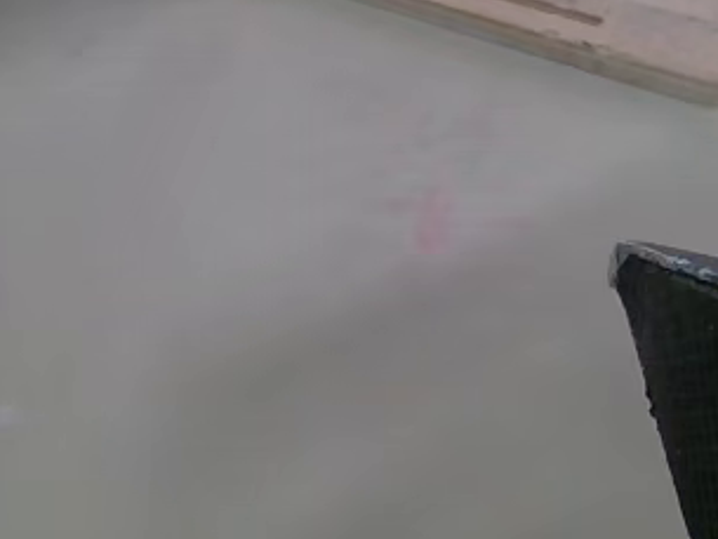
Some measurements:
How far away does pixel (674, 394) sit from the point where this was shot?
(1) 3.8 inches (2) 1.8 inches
1
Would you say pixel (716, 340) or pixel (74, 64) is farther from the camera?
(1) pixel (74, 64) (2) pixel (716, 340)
1
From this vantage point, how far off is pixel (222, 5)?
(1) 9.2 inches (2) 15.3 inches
1
